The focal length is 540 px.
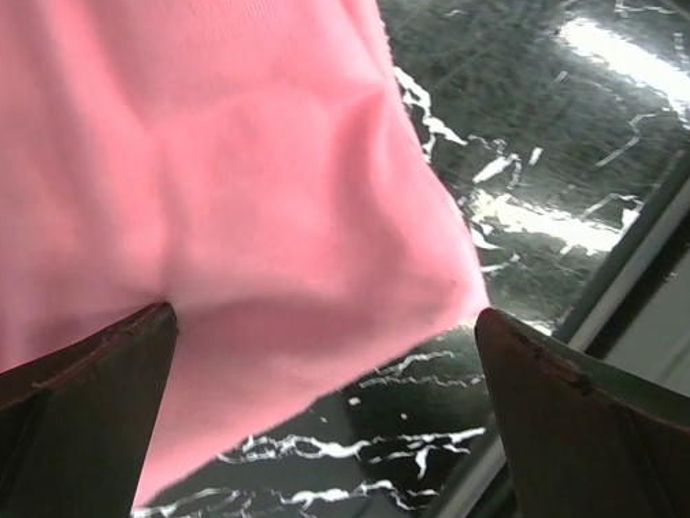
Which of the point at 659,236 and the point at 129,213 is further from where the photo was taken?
the point at 659,236

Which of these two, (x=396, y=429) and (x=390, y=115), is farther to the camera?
(x=396, y=429)

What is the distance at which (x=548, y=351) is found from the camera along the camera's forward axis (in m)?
0.110

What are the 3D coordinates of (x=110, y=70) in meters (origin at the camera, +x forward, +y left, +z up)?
(0.109, 0.049, 0.039)

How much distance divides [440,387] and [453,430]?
37mm

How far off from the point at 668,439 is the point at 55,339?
0.133m

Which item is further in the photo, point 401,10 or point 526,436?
point 401,10

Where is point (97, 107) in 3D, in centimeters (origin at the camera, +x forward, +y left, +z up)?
(11.0, 5.2, 3.2)

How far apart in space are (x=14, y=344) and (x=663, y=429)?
0.140m

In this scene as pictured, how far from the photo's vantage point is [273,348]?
15.2 cm

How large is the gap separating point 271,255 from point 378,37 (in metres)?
0.060

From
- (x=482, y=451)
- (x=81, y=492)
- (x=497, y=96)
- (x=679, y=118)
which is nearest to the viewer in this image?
(x=81, y=492)

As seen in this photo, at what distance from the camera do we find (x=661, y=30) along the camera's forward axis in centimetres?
17.4

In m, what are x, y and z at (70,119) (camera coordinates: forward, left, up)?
(0.111, 0.058, 0.029)

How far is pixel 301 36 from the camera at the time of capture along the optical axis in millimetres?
116

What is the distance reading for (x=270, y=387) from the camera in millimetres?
160

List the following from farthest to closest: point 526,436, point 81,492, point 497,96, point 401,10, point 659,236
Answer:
1. point 659,236
2. point 497,96
3. point 401,10
4. point 526,436
5. point 81,492

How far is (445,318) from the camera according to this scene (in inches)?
6.15

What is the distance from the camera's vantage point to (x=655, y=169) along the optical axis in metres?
0.207

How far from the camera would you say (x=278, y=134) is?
12.6 cm

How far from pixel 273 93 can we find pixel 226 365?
0.254 feet

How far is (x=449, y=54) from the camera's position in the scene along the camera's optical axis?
0.155m

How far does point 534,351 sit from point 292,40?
3.31 inches
